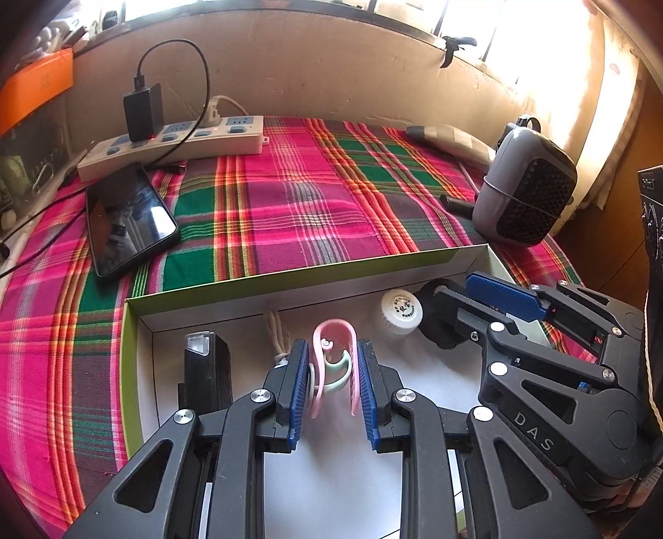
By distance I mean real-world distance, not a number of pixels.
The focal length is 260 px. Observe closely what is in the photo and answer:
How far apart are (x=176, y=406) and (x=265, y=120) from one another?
37.8cm

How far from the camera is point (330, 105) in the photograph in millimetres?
375

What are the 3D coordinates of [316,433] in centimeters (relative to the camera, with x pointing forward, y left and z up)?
(11.0, 0.7, -7.4)

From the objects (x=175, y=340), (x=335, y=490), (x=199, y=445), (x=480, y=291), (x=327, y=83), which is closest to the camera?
(x=199, y=445)

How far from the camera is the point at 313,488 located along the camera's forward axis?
0.09 metres

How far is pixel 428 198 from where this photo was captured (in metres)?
0.27

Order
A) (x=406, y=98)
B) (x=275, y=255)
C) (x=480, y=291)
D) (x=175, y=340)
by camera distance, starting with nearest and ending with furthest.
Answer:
(x=175, y=340) < (x=480, y=291) < (x=275, y=255) < (x=406, y=98)

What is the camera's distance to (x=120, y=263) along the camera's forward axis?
13.3cm

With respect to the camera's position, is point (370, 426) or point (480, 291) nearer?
point (370, 426)

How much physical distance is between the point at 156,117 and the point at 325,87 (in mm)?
280

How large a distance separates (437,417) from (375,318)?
0.09 m

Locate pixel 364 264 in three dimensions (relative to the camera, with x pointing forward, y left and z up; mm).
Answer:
(139, -18, 9)

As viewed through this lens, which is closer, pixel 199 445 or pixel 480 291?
pixel 199 445

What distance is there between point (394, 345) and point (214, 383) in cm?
10.3

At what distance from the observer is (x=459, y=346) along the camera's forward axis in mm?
154

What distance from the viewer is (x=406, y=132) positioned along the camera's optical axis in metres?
0.38

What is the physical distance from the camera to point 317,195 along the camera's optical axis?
0.22 m

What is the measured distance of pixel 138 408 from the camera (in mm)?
78

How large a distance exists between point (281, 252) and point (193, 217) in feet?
0.27

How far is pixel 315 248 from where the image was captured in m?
0.18

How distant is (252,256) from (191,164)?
0.518 ft

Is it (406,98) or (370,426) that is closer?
(370,426)

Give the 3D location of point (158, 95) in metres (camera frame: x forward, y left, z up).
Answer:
(0.190, 0.206, 0.223)
